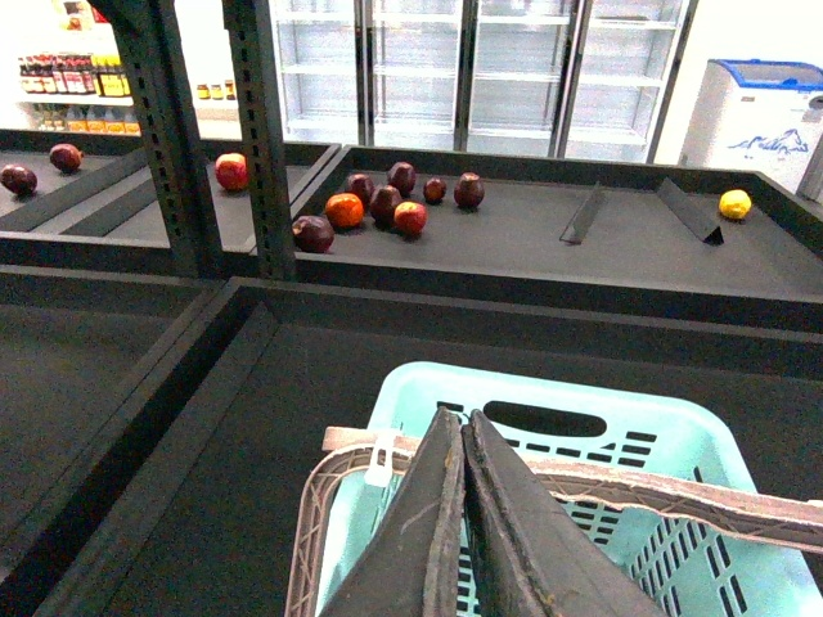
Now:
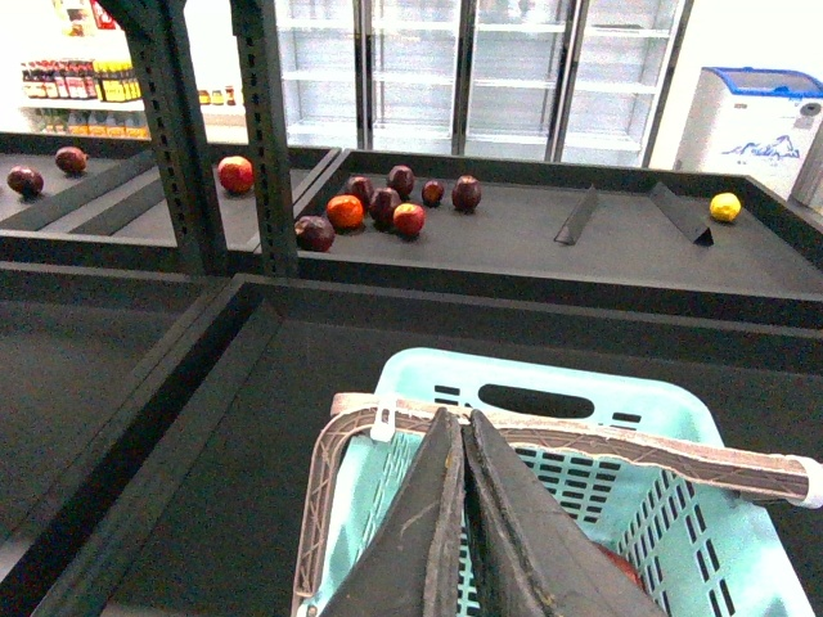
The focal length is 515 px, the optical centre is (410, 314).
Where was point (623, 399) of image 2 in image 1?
[637, 418]
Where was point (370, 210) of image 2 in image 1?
[371, 208]
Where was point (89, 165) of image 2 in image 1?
[84, 162]
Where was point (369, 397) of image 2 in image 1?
[364, 434]
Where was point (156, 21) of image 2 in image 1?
[144, 14]
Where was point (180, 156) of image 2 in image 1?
[172, 154]
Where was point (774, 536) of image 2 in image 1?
[809, 578]
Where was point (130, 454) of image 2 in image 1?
[118, 470]
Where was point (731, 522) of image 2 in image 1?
[760, 561]
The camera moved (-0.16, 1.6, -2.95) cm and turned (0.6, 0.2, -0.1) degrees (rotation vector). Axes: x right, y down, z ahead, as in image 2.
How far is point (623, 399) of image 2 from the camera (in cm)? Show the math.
In image 1: (637, 418)
Lens distortion: small
Without the rotation = (637, 418) rotated by (-0.6, -0.2, 0.1) degrees = (635, 424)
Disparity in y = 424 - 399 = 25 px
Pixels from centre = 424 - 314 = 110 px
Depth = (focal length · move down - pixels from centre · move ahead) / disparity = (515 · 1.6 - 110 · (-2.95)) / 25 = (824 - (-324.5)) / 25 = 1148.5 / 25 = 45.9 cm
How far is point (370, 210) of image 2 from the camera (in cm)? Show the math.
In image 1: (371, 208)
Lens distortion: small
Without the rotation = (371, 208) rotated by (-0.6, -0.2, 0.1) degrees = (369, 214)
Disparity in y = 214 - 210 = 4 px, too small to triangulate
Depth by eye ≈ 126.3 cm
